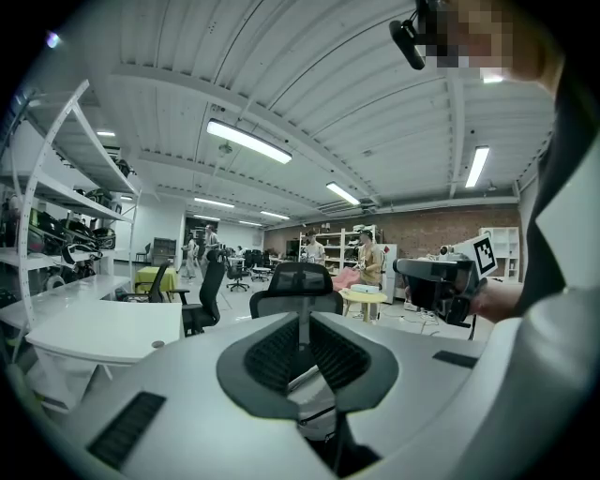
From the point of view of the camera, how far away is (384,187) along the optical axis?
3142 millimetres

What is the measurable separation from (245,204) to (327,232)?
314.4 cm

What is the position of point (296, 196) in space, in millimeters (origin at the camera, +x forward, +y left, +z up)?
(4209, 137, 1388)

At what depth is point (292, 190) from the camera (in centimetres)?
392.0

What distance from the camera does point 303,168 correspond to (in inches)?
109.18

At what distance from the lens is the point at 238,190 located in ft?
12.946

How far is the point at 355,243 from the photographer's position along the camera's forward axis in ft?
12.900

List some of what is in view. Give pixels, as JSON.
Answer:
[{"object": "bag", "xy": [317, 411]}]

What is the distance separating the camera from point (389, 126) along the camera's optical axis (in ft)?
4.648

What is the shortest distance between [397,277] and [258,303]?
3.673 metres

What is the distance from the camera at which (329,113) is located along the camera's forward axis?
1428 mm

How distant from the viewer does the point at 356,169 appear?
8.469 ft

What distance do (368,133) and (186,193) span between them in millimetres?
5147

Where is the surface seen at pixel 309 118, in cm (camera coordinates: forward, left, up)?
(153.8, -11.6, 164.9)

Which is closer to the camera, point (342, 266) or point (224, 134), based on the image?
point (224, 134)

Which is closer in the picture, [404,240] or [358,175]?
[358,175]

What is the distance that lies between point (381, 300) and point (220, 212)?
573.5 cm

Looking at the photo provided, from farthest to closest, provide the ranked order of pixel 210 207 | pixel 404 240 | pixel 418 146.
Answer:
1. pixel 210 207
2. pixel 404 240
3. pixel 418 146
